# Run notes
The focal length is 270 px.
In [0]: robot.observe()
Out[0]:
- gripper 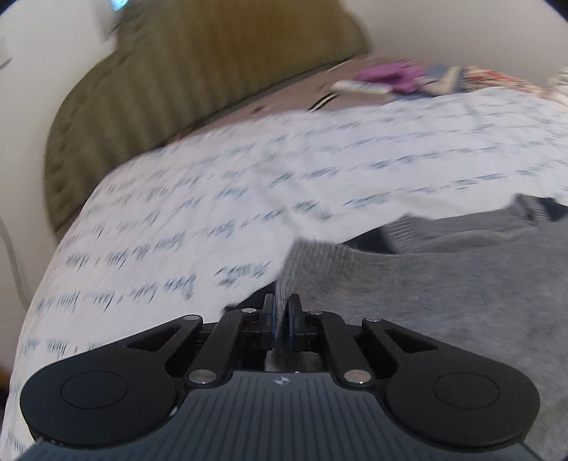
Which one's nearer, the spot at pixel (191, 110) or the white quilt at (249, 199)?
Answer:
The white quilt at (249, 199)
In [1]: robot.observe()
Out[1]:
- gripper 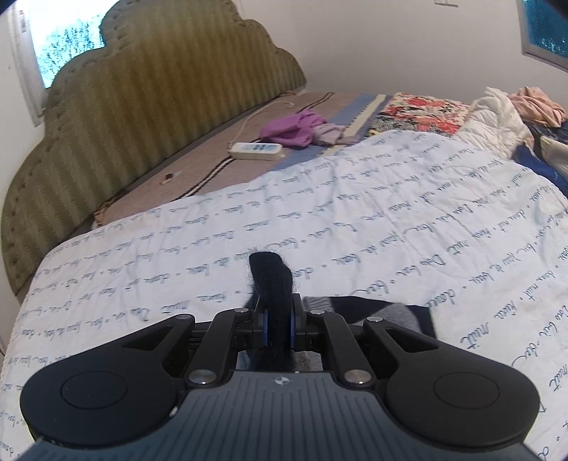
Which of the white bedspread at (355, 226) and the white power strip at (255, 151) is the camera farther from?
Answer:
The white power strip
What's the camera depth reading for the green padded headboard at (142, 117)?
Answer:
81.6 cm
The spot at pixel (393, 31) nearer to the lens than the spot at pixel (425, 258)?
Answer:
No
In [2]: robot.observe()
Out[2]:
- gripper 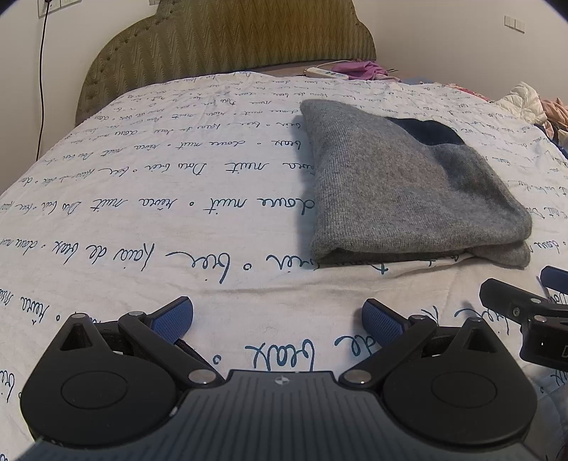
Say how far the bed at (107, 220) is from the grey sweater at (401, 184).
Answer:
26.3 cm
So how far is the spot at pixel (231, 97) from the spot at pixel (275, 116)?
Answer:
16.5 cm
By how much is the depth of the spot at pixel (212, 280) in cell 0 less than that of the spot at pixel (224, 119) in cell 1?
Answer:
97.3 cm
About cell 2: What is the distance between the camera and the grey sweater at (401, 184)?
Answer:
20.1 cm
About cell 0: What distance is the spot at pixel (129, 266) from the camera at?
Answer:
25.9 cm
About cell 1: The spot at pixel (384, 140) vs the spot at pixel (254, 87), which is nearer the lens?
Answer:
The spot at pixel (384, 140)
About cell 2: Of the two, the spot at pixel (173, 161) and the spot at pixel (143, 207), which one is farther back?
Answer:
The spot at pixel (173, 161)
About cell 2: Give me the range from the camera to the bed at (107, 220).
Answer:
20.8 cm
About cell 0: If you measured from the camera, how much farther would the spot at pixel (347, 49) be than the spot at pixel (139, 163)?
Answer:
81.6 cm
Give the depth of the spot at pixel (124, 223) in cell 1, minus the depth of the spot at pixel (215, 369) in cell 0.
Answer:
46.8 cm
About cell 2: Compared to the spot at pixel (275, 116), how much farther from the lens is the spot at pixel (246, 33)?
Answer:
53.9 cm
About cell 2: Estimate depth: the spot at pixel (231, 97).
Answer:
48.8 cm
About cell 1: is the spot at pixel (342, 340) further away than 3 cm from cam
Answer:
Yes
